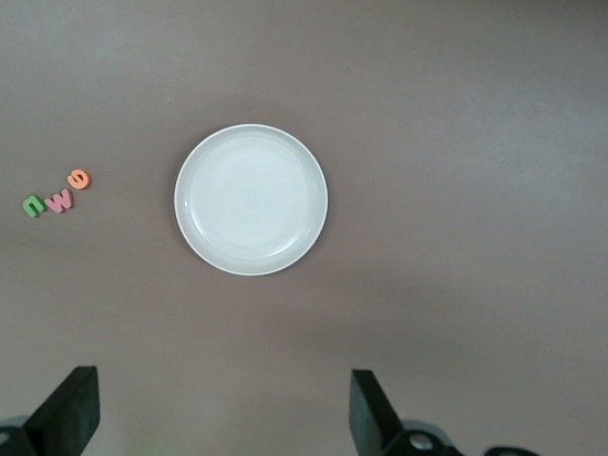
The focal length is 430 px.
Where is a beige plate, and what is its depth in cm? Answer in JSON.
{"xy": [249, 198], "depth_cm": 57.4}
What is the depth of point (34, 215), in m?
0.58
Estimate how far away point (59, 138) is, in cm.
56.2
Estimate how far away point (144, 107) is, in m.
0.55
